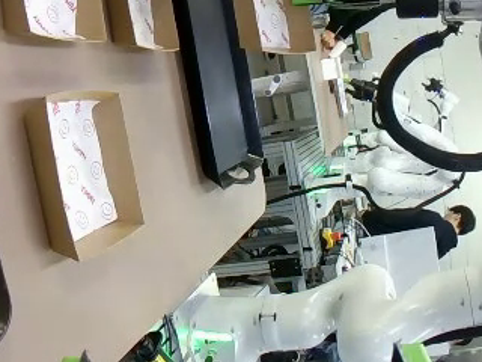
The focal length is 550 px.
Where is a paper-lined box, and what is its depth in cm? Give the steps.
Location: (76, 128)
Opposite edges: (69, 92), (101, 250)
Span in the image = sqrt((101 - 69)**2 + (250 - 92)**2) = 161 px
Real span ~ 15.5 cm
Depth = focal length * real span / span in the image = 550 * 15.5 / 161 = 53.0 cm
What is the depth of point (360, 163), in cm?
299.9
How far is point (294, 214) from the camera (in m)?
2.477
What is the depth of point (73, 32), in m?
0.518
